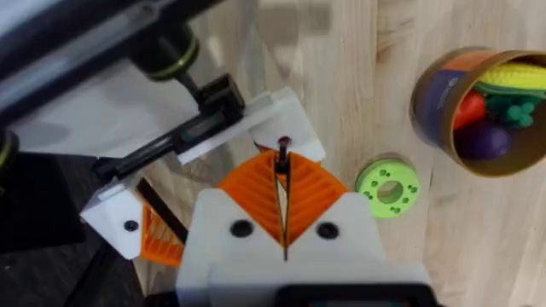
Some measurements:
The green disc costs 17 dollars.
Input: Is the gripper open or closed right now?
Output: The gripper looks closed, with its two orange fingers close together.
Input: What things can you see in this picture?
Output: I can see a round container of colourful toy-like vegetables, a green disc with a hole in it, white and orange gripper parts, and some black equipment on a wooden surface.
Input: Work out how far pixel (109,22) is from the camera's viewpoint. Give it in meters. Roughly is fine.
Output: ~0.07 metres
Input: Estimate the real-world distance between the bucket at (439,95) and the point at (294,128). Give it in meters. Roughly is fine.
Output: ~0.22 metres
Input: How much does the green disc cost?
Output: The green disc costs 17 dollars.
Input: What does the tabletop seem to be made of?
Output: It seems to be made of light-coloured wood.
